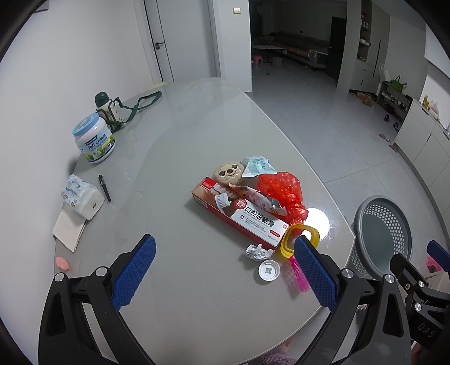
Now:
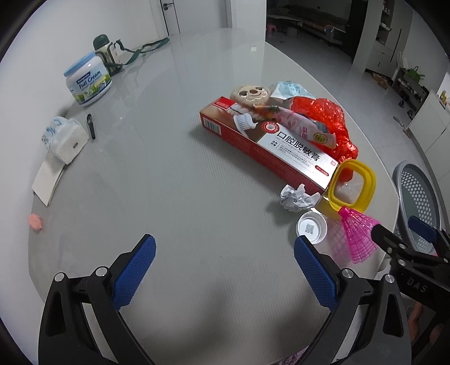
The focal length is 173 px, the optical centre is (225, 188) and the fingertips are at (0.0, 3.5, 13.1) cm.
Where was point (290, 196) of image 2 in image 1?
[252, 252]
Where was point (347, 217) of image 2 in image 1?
[295, 262]
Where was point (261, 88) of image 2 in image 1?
[236, 166]
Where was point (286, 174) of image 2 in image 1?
[251, 236]
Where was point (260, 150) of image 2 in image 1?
[232, 222]
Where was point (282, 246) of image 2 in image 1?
[248, 282]
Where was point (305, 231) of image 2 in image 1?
[265, 272]
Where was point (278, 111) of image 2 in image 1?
[246, 190]
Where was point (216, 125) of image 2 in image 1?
[203, 202]
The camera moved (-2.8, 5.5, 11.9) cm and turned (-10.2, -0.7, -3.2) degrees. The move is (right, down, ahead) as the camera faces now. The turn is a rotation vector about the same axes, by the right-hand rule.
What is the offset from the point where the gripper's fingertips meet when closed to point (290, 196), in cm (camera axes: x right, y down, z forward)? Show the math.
Match in image 1: (252, 252)
Lens distortion: small
Without the rotation = (252, 252) rotated by (10.2, 0.7, 3.2) degrees = (250, 220)
Disparity in x = 250 - 290 = -40 px
Pixels from centre = 250 - 225 = 25 px
Depth = (focal length · move right - pixels from centre · move ahead) / disparity = (173 · (-2.8) - 25 · 11.9) / (-40) = (-484.4 - 297.5) / (-40) = -781.9 / (-40) = 19.5 cm
Right of the camera ≈ 7.8 cm
Down from the camera ≈ 1.0 cm
Offset = (right, down, depth) - fingertips = (7.8, 1.0, 19.5) - (0.0, 3.5, 13.1) = (7.8, -2.5, 6.4) cm
Between the fingers? no
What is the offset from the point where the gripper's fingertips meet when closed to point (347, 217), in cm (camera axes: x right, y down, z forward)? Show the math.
Match in image 1: (295, 262)
Lens distortion: too large to triangulate
Estimated depth ≈ 17.2 cm
Right of the camera ≈ 15.1 cm
Down from the camera ≈ 3.6 cm
Offset = (right, down, depth) - fingertips = (15.1, 3.6, 17.2) - (0.0, 3.5, 13.1) = (15.1, 0.1, 4.1) cm
Between the fingers? no
